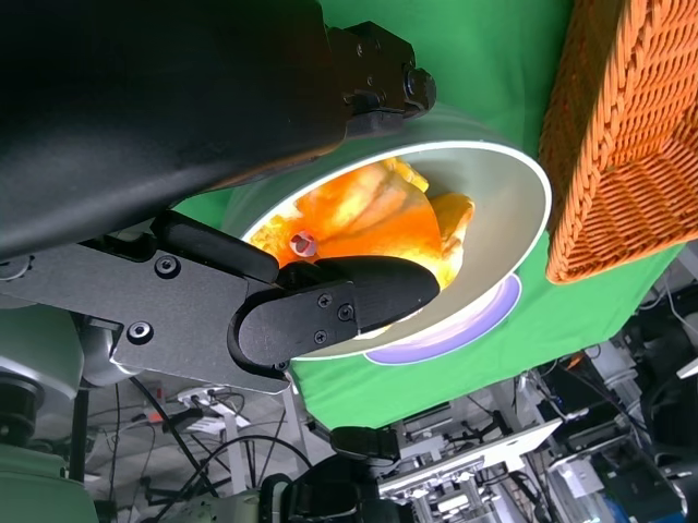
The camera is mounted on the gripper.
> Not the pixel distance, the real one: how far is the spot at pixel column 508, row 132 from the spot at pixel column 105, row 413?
Best guess: 200 centimetres.
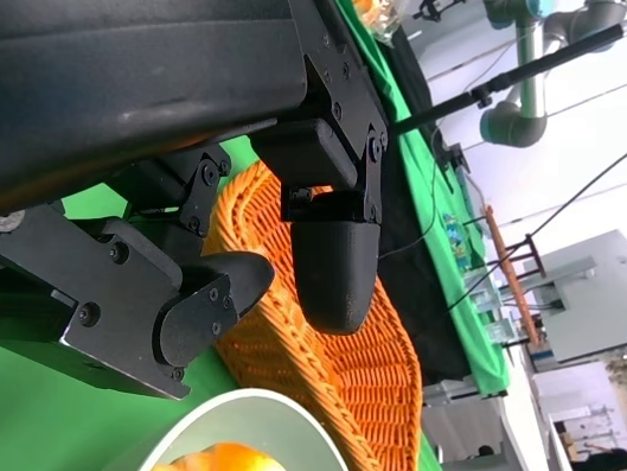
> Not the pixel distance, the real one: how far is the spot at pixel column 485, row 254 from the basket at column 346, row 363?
Best guess: 114 centimetres.
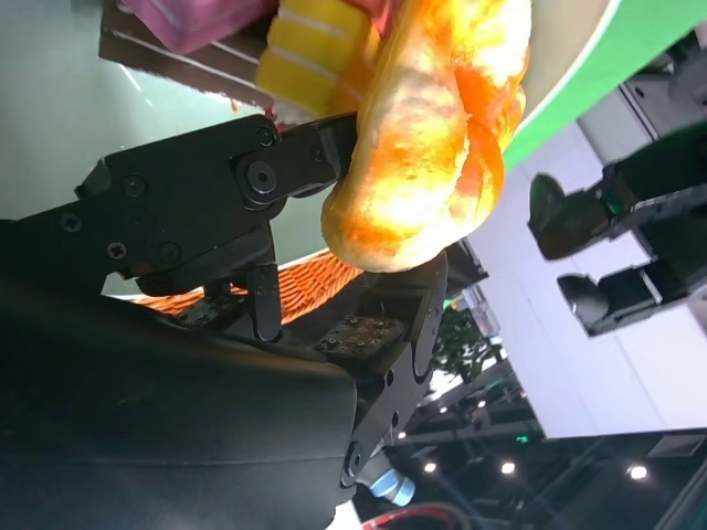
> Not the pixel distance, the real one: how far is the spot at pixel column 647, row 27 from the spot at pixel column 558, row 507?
Best guess: 408 centimetres.
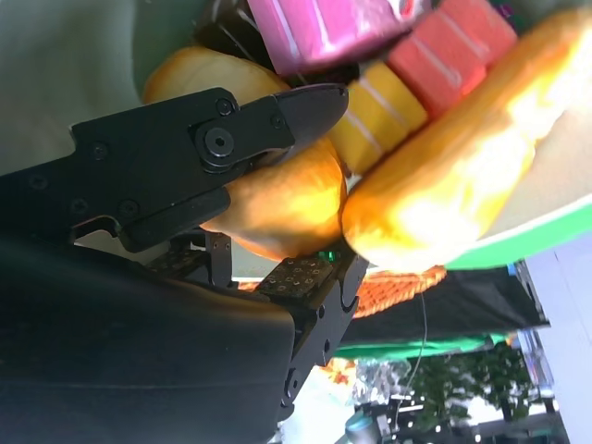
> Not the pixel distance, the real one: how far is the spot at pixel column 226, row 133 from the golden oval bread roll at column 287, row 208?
Best guess: 3 centimetres.
